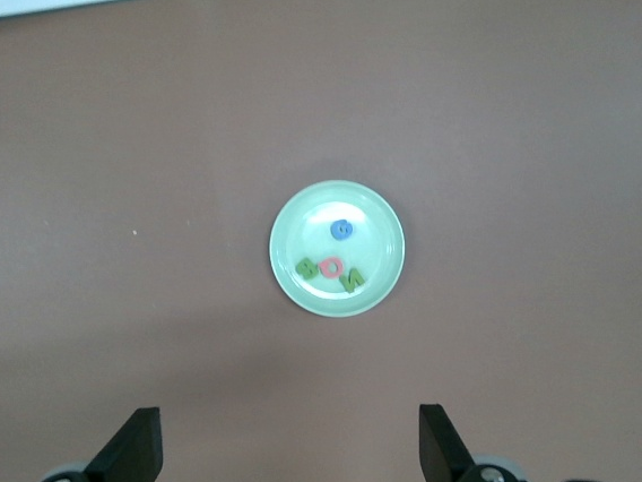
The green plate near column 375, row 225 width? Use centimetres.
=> 20.1
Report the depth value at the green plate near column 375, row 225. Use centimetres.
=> 66.2
